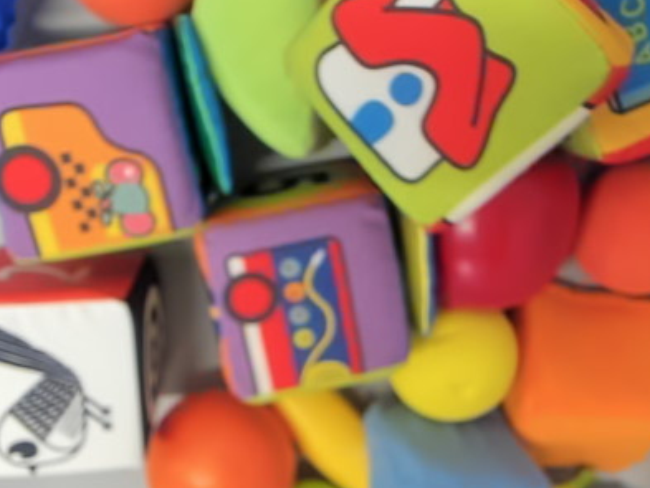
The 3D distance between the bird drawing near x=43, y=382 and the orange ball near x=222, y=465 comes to 87 millimetres.
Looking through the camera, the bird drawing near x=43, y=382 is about 336 millimetres away.
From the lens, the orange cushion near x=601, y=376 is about 403 millimetres away.
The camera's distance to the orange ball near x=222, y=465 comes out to 369 millimetres.
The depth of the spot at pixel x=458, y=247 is 356 millimetres.
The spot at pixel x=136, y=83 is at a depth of 309 millimetres.
